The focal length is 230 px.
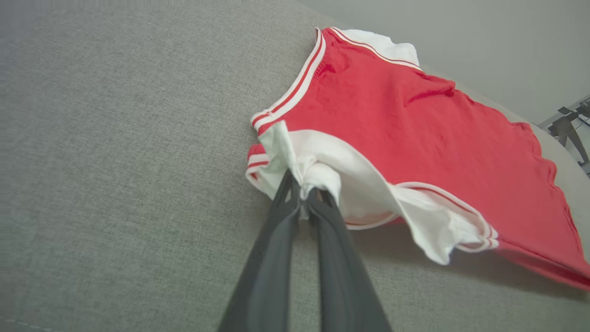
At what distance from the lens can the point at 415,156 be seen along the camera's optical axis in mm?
237

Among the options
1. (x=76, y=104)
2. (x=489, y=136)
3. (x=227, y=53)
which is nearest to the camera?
(x=76, y=104)

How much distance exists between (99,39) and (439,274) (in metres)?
0.354

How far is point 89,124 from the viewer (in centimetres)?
14.9

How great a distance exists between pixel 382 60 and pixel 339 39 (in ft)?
0.225

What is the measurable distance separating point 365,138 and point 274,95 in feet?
0.329

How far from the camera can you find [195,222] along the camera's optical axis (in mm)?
144

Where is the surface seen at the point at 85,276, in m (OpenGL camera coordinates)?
(-0.114, -0.065, -0.117)

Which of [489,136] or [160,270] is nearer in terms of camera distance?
[160,270]

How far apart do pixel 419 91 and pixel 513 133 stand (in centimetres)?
20.6

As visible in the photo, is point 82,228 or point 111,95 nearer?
point 82,228

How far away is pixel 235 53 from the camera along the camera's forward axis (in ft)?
0.757

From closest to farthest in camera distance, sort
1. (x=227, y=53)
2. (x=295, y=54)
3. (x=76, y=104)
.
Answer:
1. (x=76, y=104)
2. (x=227, y=53)
3. (x=295, y=54)

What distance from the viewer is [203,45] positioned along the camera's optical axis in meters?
0.222

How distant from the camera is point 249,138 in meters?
0.184

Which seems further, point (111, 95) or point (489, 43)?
point (489, 43)

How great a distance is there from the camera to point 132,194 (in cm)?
13.9

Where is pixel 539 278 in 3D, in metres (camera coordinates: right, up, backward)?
(0.260, -0.128, -0.220)

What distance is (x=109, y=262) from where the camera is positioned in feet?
0.402

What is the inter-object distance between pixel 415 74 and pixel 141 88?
339 millimetres

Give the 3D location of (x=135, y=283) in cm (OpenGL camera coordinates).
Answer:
(-9.0, -7.1, -12.3)

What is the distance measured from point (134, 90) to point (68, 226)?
0.105 meters

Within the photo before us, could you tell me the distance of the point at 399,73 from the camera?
1.006 ft
